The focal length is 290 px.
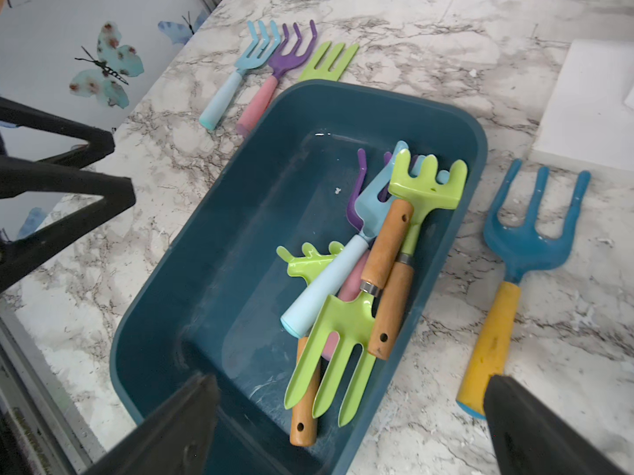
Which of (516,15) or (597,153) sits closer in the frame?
(597,153)

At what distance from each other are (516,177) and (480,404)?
202 millimetres

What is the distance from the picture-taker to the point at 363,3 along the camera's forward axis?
1.552 feet

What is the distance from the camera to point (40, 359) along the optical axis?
437mm

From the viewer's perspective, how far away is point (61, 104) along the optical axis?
1.891 feet

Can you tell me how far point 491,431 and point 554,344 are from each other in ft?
0.622

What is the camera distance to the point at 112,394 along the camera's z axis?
366 mm

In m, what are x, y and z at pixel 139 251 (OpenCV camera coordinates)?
(-0.248, 0.018, 0.440)

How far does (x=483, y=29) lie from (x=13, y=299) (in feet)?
2.571

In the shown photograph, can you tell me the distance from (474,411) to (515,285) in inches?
3.87

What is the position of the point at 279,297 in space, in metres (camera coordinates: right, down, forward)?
(-0.039, 0.060, 0.325)

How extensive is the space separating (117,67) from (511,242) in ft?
2.457

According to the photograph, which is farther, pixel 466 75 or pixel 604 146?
pixel 466 75

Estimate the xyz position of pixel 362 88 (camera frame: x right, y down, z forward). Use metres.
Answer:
(0.049, -0.147, 0.303)

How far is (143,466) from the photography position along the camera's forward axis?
2.70 inches

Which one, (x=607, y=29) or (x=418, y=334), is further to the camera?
(x=607, y=29)

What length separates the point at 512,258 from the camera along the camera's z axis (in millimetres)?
244

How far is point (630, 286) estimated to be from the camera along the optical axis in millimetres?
215

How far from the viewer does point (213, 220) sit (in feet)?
1.090

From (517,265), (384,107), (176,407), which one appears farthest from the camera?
(384,107)

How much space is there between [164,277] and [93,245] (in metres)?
0.252

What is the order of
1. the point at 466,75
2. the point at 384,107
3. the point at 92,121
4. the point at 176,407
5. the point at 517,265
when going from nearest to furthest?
the point at 176,407, the point at 517,265, the point at 384,107, the point at 466,75, the point at 92,121

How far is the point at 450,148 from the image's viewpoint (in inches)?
10.95
